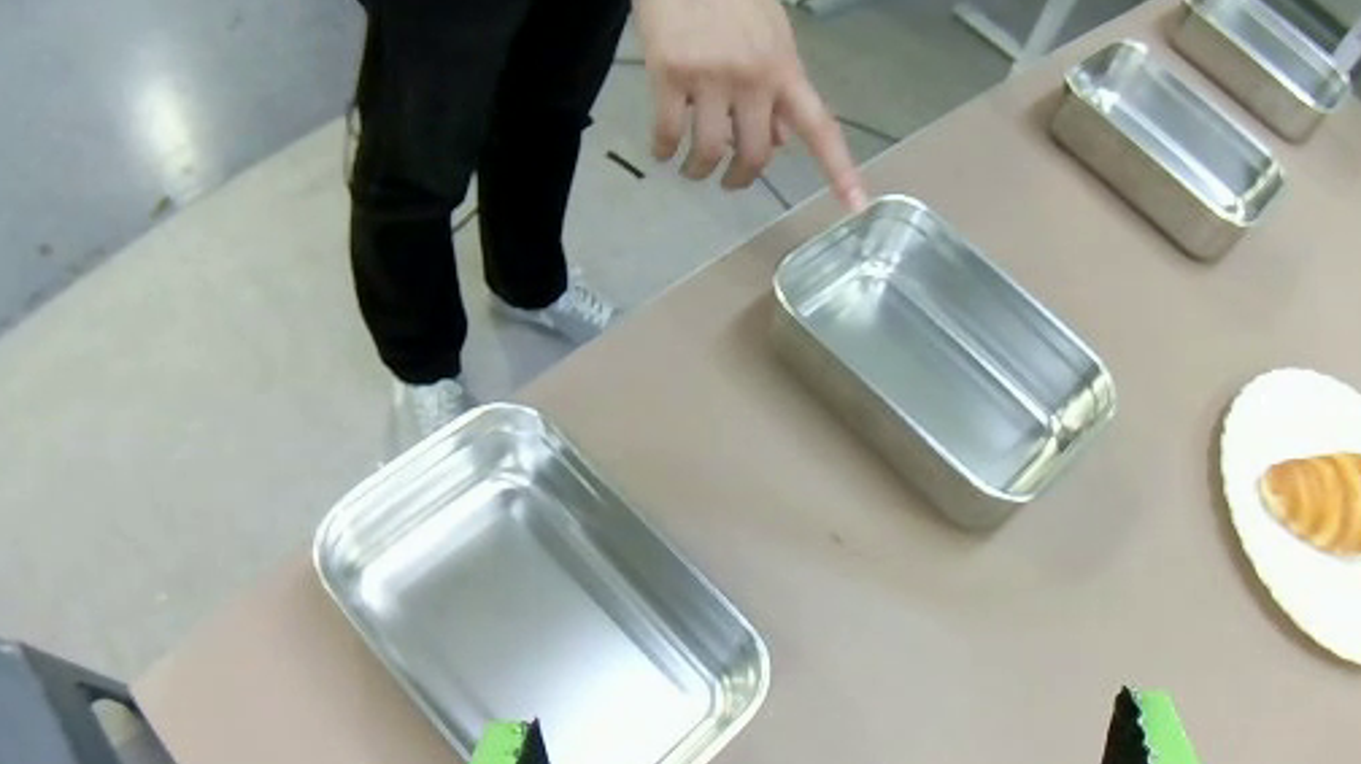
between the croissant and the tray at pixel (935,357), the smaller one irl is the croissant.
Since the tray at pixel (935,357) won't move, the croissant must go to the left in the image to meet it.
Considering only the image's vertical axis, the way the croissant lies from the tray at pixel (935,357) is down.
